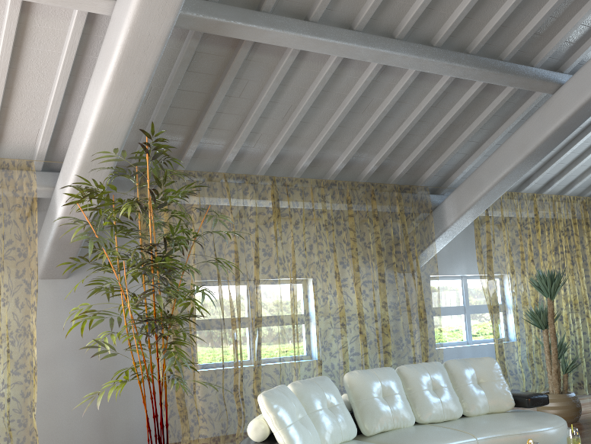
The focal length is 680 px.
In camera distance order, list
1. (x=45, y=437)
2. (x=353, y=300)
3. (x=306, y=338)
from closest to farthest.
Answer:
(x=45, y=437)
(x=306, y=338)
(x=353, y=300)

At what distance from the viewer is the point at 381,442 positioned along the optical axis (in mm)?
4318

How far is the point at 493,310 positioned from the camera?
59.0 feet

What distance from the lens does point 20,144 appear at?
17.9 feet

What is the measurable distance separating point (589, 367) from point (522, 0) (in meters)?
11.7

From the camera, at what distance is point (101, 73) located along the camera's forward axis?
4.48 meters

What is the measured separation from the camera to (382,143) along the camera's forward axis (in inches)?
277

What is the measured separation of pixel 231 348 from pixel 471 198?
5.30 metres

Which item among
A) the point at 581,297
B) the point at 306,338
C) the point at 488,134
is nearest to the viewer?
the point at 488,134

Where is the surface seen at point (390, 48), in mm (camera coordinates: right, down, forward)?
(762, -1399, 5521)

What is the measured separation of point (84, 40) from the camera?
4780 mm

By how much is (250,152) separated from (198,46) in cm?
150

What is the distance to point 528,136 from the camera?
690cm

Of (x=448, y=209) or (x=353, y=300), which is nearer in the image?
(x=448, y=209)

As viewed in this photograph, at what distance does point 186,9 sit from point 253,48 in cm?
90

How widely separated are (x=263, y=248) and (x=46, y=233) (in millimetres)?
6164

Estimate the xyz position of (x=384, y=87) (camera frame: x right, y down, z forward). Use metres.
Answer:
(0.81, -1.23, 6.27)

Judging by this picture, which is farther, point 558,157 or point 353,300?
point 353,300

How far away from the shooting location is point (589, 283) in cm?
1571

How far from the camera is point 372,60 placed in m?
5.50

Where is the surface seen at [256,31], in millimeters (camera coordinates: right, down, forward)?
(-283, -1365, 4863)

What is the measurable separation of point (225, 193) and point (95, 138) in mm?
6736
